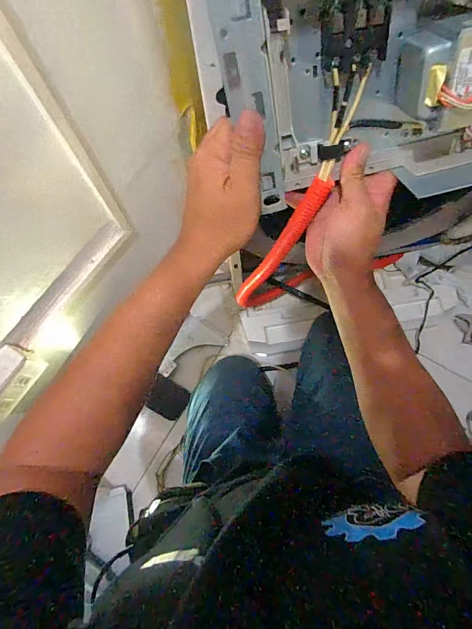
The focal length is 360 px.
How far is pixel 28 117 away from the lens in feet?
1.502

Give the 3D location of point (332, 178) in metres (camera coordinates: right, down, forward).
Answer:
(0.095, -0.134, 0.336)

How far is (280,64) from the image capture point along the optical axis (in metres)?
0.264

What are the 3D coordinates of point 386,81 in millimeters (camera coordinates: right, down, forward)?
(128, -198, 282)

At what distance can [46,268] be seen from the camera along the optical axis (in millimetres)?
619

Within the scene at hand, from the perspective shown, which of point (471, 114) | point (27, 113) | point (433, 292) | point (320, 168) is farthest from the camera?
point (433, 292)

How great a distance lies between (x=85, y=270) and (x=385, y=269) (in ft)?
2.396

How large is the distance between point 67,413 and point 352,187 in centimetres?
34.4

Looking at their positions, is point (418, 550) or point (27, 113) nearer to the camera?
point (418, 550)

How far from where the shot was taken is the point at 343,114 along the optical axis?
0.958 ft

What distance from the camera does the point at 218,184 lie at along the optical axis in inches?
11.69

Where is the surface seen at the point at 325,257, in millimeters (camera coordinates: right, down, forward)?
(95, -61, 366)

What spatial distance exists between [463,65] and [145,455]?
0.915 m

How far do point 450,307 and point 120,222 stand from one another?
0.845m

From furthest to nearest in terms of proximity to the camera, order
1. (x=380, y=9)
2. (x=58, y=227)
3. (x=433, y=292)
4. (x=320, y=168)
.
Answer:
1. (x=433, y=292)
2. (x=58, y=227)
3. (x=320, y=168)
4. (x=380, y=9)

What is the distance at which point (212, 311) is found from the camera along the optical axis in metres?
0.938

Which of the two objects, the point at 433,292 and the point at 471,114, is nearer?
the point at 471,114

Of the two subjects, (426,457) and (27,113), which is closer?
(426,457)

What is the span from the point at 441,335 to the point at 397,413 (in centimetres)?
69.1

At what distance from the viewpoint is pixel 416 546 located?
14.15 inches

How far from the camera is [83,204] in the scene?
23.93 inches

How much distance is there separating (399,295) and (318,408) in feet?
1.644

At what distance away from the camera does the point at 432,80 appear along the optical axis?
24.1cm
